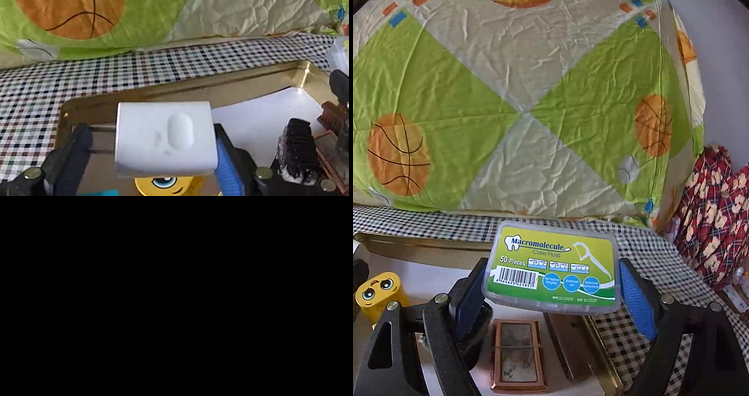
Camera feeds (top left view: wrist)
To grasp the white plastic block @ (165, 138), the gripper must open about 4.7 cm.
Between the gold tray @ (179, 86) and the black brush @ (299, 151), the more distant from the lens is the gold tray.
